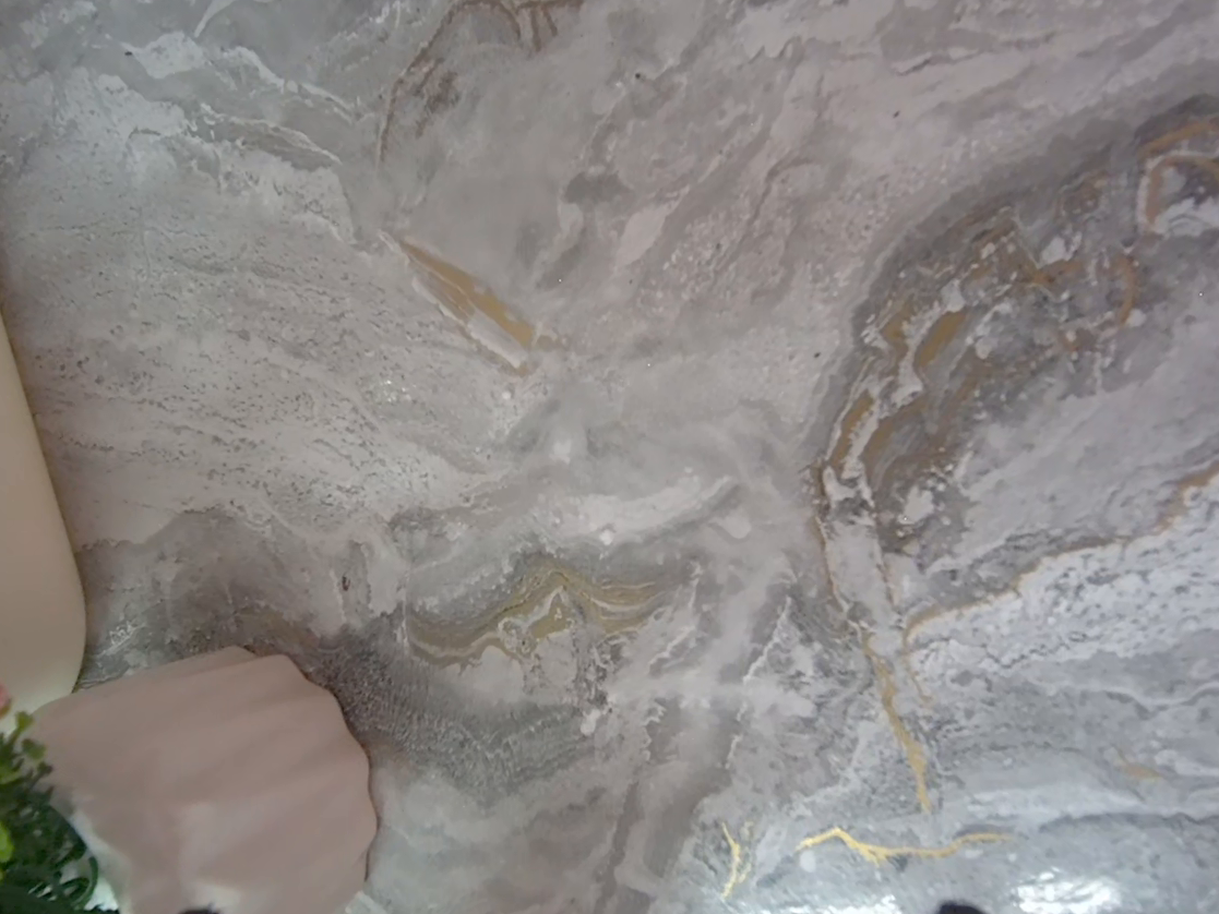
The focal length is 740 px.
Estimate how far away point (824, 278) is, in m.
0.171
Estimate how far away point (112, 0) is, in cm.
23.3
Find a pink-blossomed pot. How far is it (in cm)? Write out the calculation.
Position in the image: (205, 757)
Opposite edges: (106, 876), (360, 748)
Apparent size = sqrt((360 - 106)^2 + (876 - 748)^2) = 284 px
True size ≈ 7.5 cm
Distance from the camera = focal length * true size / apparent size = 740 * 7.5 / 284 = 19.5 cm
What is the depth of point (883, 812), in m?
0.177
